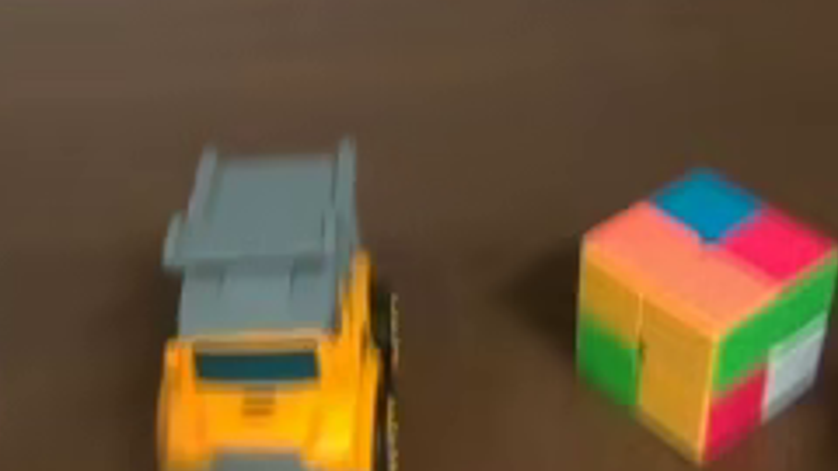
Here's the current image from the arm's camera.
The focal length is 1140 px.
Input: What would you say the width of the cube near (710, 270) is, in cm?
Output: 7.6 centimeters
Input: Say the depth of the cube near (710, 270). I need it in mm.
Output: 302 millimeters
